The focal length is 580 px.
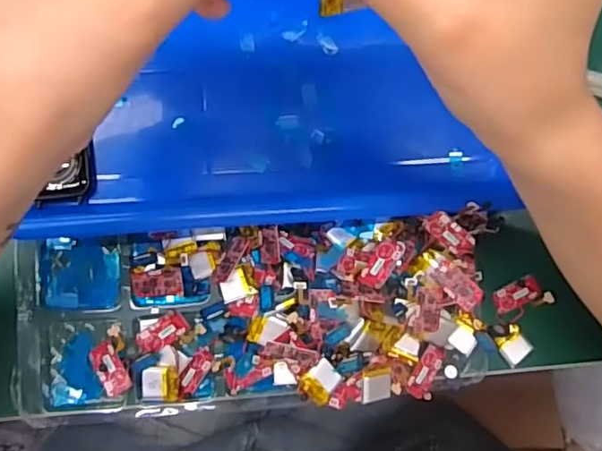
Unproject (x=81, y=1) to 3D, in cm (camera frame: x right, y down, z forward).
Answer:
(-5.6, -5.7, 14.7)

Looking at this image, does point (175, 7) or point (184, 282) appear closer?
point (175, 7)

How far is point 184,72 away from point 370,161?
0.407 ft

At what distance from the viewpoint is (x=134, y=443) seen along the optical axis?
46.0 centimetres

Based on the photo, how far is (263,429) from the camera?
1.556 feet

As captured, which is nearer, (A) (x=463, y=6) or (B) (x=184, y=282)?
(A) (x=463, y=6)

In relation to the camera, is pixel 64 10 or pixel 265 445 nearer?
pixel 64 10

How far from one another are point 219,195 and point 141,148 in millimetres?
54

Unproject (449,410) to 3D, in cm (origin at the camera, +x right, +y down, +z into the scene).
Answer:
(11.3, 14.1, 44.6)

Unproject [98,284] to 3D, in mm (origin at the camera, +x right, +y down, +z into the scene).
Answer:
(-117, 34, 334)

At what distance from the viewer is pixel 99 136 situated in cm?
32.2

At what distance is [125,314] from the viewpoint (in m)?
0.326

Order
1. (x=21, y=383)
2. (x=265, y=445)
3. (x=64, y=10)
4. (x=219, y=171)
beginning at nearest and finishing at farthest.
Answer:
(x=64, y=10) → (x=21, y=383) → (x=219, y=171) → (x=265, y=445)

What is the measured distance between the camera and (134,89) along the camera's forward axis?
1.068ft

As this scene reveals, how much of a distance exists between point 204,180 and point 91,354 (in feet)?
0.390

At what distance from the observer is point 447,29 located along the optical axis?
162mm

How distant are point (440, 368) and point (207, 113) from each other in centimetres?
20.2

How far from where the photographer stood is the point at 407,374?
1.090ft

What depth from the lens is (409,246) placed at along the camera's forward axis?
0.345 m

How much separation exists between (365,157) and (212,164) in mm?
94

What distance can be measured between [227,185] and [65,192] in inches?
3.66

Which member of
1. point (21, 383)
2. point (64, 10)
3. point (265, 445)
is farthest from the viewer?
point (265, 445)

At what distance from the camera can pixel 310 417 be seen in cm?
50.2
